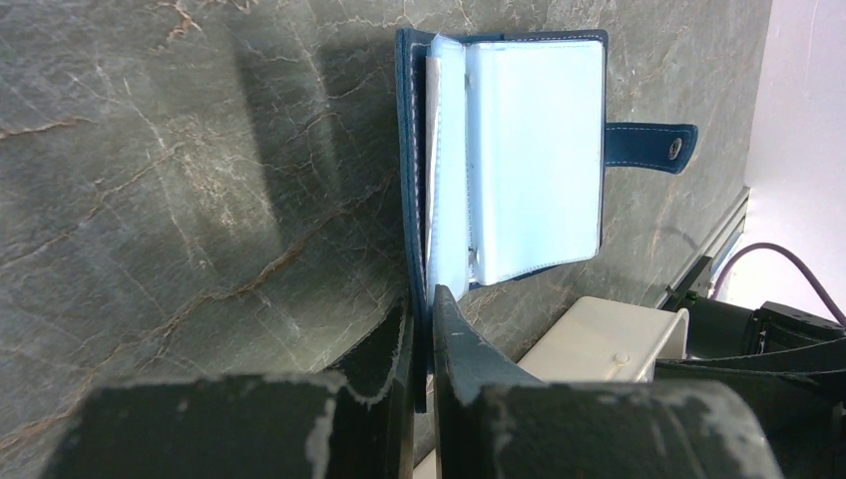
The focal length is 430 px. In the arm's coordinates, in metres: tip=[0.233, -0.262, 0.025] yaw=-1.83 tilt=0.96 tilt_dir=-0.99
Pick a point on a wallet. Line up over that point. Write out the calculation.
Wallet: pixel (509, 142)
Where the gripper would land: (391, 283)
Offset right in the image ~ 0.034 m
Offset up in the image ~ 0.051 m
Image right, in the arm's axes = (cos(yaw), sin(yaw)) = (cos(-1.83), sin(-1.83)) = (-0.256, -0.967)
Image up, in the arm's axes = (-sin(yaw), cos(yaw)) = (0.967, -0.256)
Move = offset right * image right + offset up * image up = 0.034 * (-0.256, -0.967) + 0.051 * (0.967, -0.256) = (0.041, -0.046) m
Target = tip + move = (0.233, -0.262) + (0.041, -0.046) = (0.274, -0.308) m
Distance to move = sqrt(0.041**2 + (-0.046)**2) = 0.062 m
Lined up before the move (within 0.02 m)? 0.062 >= 0.02, so no
